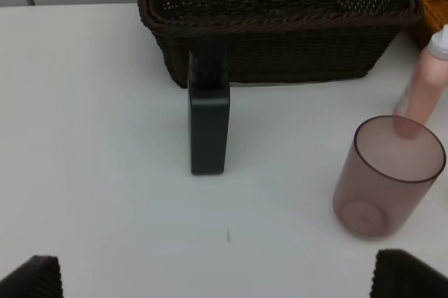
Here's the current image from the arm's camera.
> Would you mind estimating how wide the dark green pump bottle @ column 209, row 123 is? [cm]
3.4 cm wide.
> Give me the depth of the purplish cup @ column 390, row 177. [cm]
Its depth is about 35.1 cm.
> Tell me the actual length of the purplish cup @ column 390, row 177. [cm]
Somewhere around 11.0 cm.
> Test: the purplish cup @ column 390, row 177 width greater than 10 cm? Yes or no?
No.
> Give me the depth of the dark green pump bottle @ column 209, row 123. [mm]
Close to 402 mm.
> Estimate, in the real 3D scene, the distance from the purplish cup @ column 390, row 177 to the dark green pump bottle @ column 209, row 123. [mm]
roughly 149 mm
